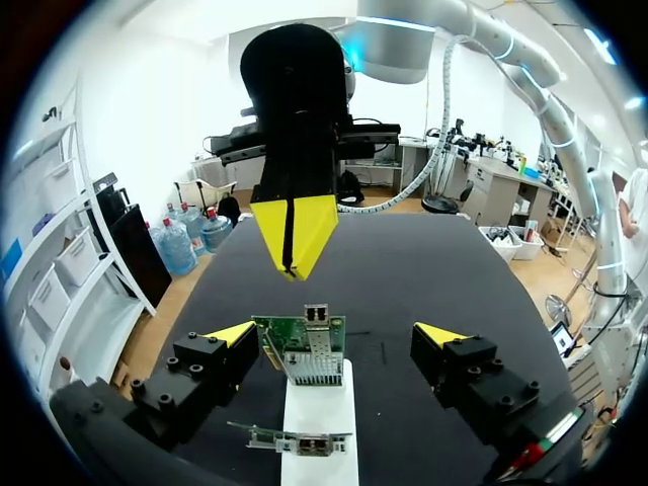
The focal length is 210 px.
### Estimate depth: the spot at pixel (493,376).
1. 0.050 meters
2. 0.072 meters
1. 0.050 meters

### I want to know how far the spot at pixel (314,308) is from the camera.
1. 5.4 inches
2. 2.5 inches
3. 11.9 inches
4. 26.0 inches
1. 5.4 inches

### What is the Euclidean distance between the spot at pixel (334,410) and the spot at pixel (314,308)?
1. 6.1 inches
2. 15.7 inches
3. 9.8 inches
1. 6.1 inches

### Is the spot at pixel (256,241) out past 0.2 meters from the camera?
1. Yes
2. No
1. Yes

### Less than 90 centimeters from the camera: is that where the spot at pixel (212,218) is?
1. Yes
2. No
2. No

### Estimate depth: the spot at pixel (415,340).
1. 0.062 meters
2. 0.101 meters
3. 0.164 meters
2. 0.101 meters

